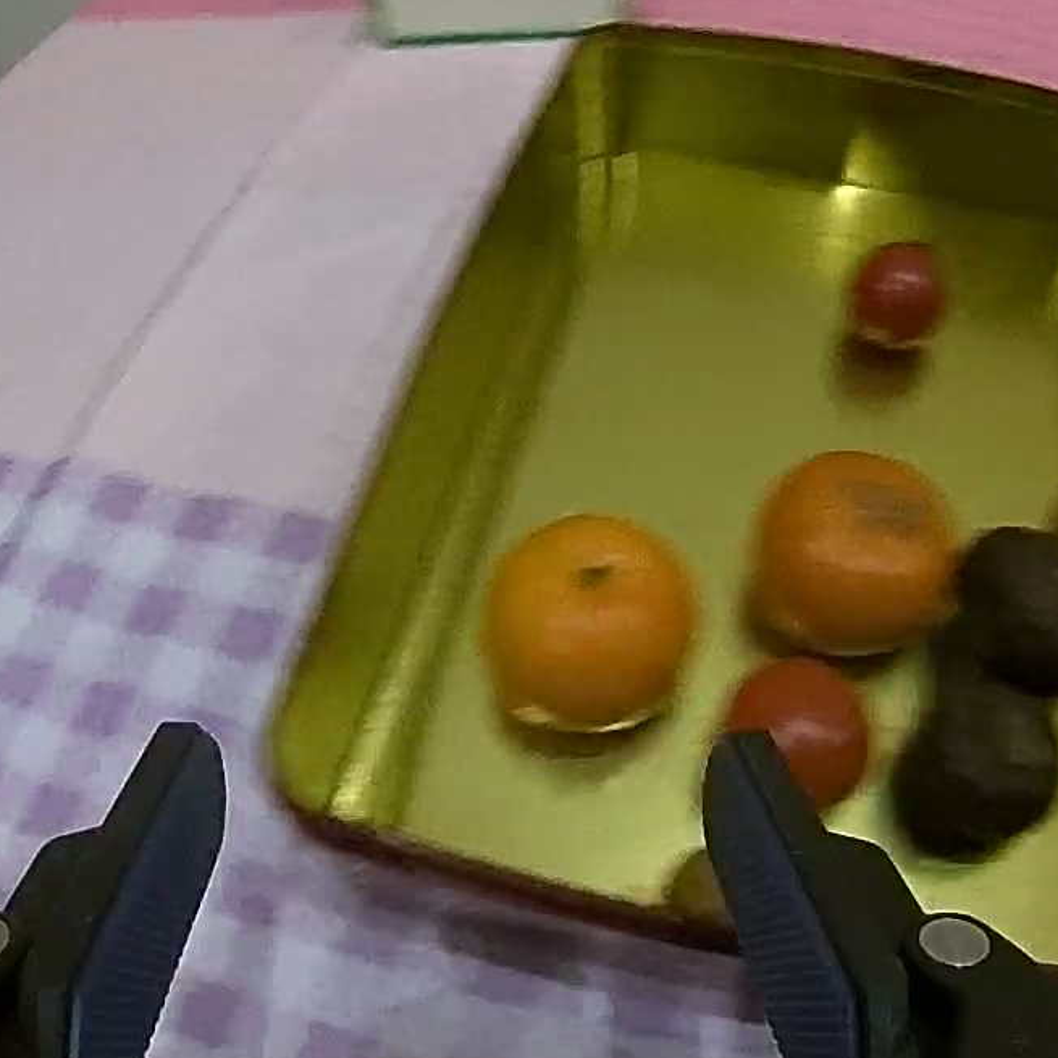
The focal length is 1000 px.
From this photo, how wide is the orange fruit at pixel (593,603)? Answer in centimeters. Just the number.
3.9

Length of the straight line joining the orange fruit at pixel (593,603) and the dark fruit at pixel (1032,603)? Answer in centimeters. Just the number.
8.6

